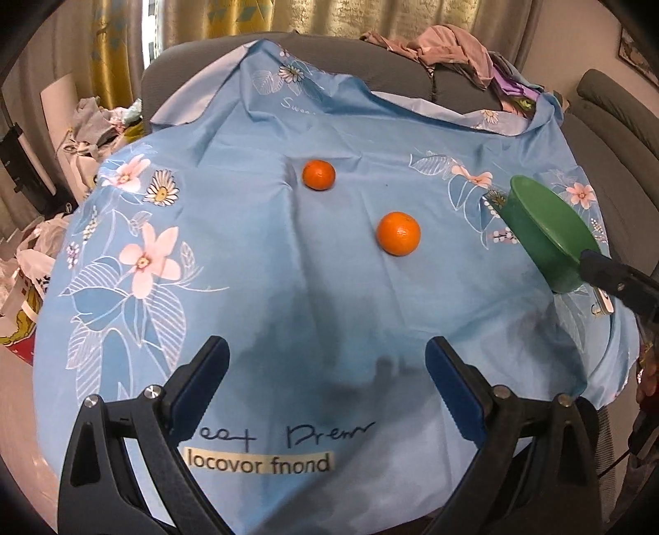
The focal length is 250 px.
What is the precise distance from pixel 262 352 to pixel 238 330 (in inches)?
1.10

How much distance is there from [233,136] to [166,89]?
0.284 meters

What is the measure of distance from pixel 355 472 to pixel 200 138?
0.475 metres

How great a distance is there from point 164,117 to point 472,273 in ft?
2.180

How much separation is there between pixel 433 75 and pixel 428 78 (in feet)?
0.100

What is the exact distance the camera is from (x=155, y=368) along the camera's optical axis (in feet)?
0.500

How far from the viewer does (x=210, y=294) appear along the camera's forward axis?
0.205 meters

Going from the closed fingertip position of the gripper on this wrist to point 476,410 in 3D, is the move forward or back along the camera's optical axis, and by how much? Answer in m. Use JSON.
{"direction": "back", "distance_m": 0.068}

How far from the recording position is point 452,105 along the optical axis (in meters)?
0.557

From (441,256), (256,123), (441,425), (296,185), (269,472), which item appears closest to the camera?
(269,472)

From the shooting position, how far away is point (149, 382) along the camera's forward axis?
0.144 meters

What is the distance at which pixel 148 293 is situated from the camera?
0.191 m

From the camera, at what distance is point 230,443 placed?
0.132m

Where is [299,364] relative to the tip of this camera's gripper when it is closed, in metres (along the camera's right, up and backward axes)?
(-0.023, -0.036, -0.046)

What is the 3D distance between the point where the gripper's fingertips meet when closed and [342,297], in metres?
0.094

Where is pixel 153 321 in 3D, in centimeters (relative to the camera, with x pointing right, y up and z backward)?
(-15.3, -4.5, -17.7)

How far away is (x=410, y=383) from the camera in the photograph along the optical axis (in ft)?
0.513

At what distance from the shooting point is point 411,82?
1.705 ft

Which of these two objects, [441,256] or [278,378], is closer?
[278,378]

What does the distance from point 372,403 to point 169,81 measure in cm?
70.3

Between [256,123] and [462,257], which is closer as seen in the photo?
[462,257]

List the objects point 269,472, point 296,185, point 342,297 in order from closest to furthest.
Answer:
point 269,472
point 342,297
point 296,185

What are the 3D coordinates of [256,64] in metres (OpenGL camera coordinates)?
(-0.162, 0.450, -0.404)

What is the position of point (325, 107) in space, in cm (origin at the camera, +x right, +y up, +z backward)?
(-1.0, 38.0, -50.8)

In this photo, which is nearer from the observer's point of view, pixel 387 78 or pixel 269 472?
pixel 269 472

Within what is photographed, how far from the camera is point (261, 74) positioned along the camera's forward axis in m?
0.419

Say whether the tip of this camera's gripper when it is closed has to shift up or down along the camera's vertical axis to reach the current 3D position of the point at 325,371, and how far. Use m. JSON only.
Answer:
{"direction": "down", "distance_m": 0.038}
